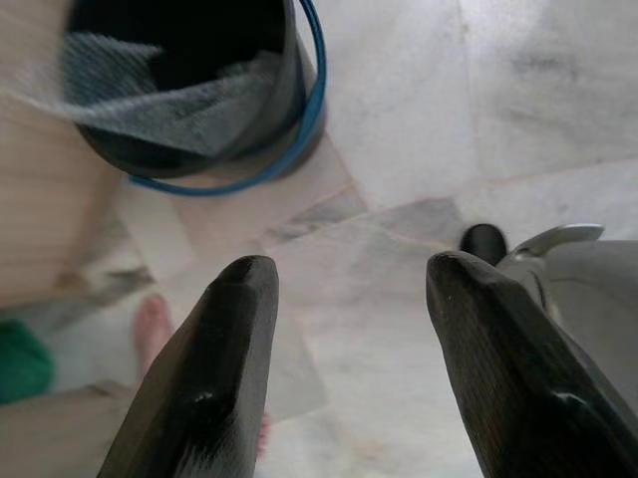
Calculate the distance from the surface at 433,202 to the surface at 227,335. Answer in centimetres. Tell me briefly.
Around 60.4 centimeters.
What depth does the camera see the surface at 392,68 at? Answer in centimetres. Answer in a sentence.
The camera is 65.1 centimeters from the surface at 392,68.
Camera distance of the surface at 227,335? Answer in centimetres. Tell me briefly.
About 6.4 centimeters from the camera.
Find the real distance, not the image one, between the surface at 392,68 and the surface at 335,169. Answer in centimetres. Tell me briefly.
About 18.5 centimeters, straight-line.
How far is it from the surface at 419,46 over to the surface at 462,204? Answer in centimetres. Tell me briefly.
Just about 26.1 centimeters.
Is the surface at 405,20 out past 40 centimeters from the camera? Reply YES or NO.
YES.
Report the depth value at the surface at 433,202. Answer in centimetres. Answer in a sentence.
It's roughly 63.4 centimeters from the lens.
